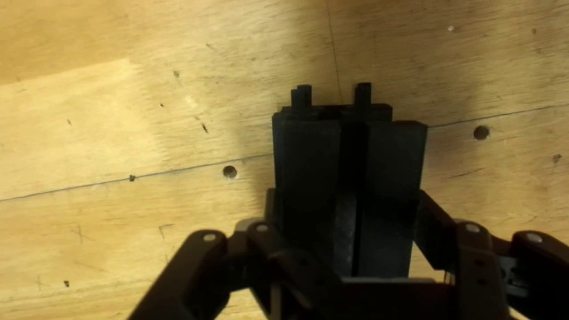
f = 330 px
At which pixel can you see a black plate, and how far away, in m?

(x=311, y=164), 0.139 m

